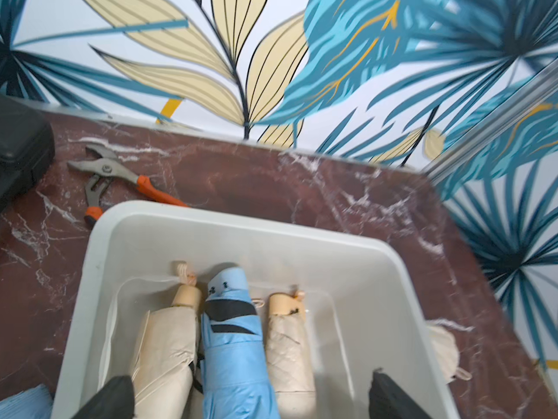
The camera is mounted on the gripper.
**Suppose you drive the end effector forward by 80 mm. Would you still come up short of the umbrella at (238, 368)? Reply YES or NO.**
YES.

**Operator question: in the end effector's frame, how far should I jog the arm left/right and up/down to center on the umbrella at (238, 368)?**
Left 9 mm, down 121 mm.

